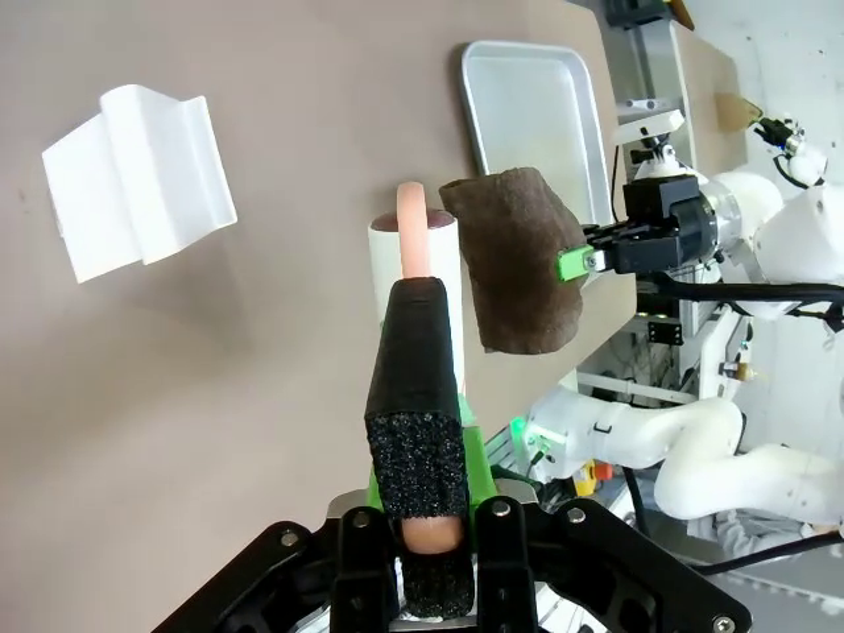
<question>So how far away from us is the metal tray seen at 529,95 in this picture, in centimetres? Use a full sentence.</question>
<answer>The metal tray seen at 529,95 sits 60.2 cm from the camera.</answer>
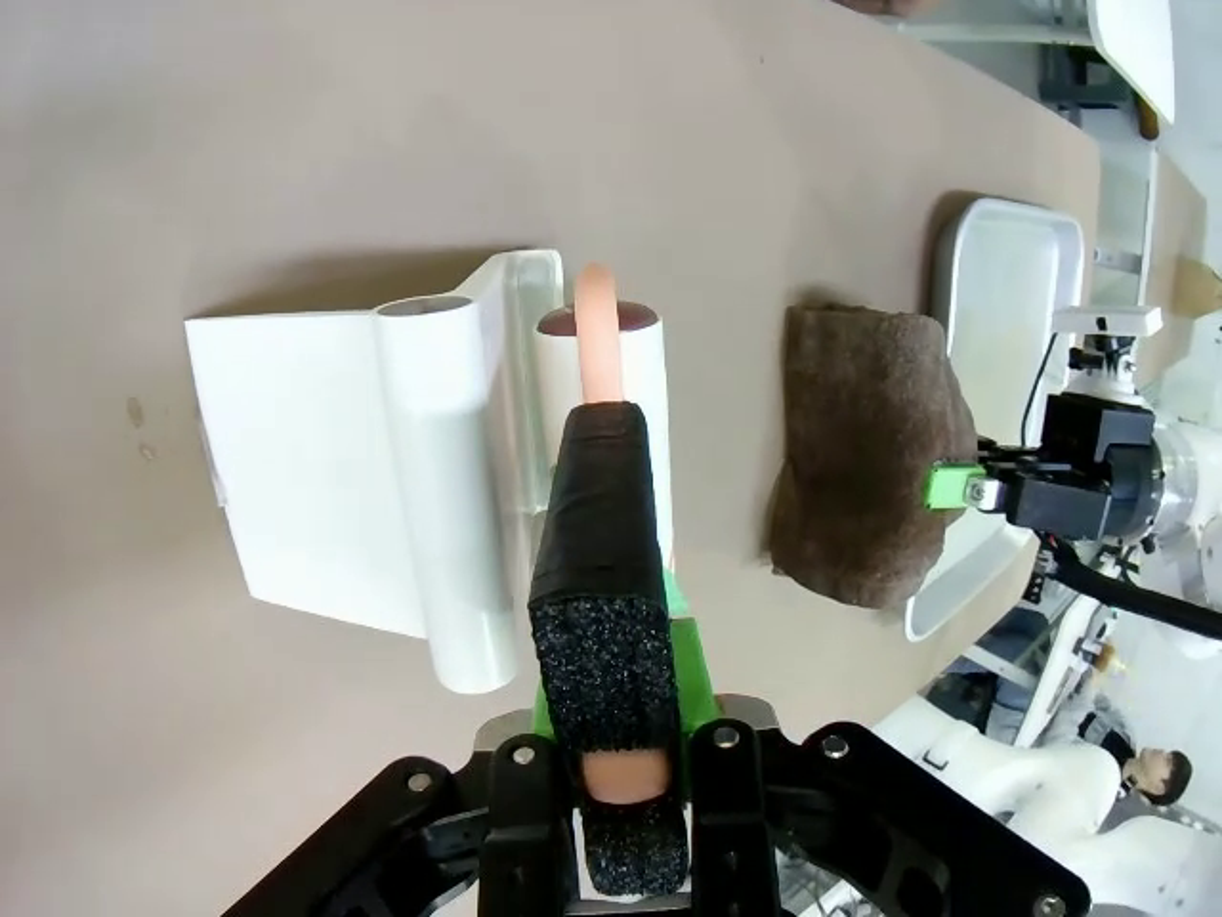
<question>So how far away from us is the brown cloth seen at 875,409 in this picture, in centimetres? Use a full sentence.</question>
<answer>The brown cloth seen at 875,409 sits 34.0 cm from the camera.</answer>
